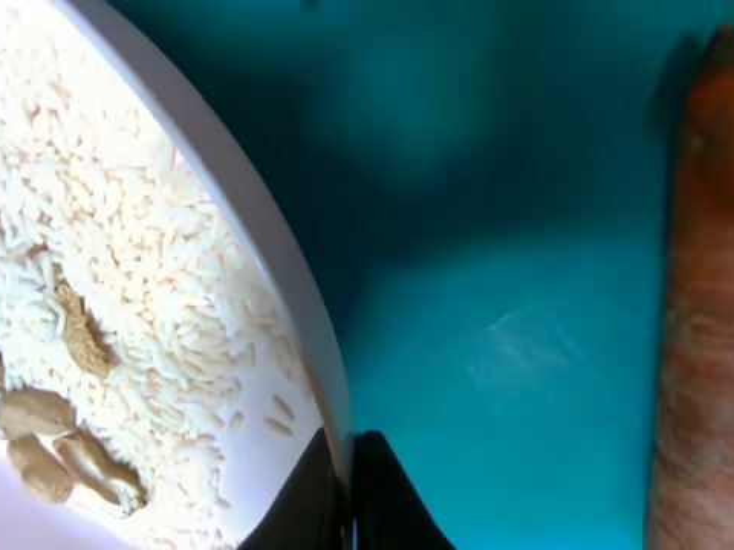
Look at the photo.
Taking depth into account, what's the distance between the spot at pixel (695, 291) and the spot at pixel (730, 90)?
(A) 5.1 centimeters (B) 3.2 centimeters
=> (B) 3.2 centimeters
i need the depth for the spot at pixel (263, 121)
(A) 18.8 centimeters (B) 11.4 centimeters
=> (B) 11.4 centimeters
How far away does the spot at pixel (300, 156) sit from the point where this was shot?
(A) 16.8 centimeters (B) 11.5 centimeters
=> (B) 11.5 centimeters
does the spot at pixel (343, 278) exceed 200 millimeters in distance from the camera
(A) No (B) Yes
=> (A) No
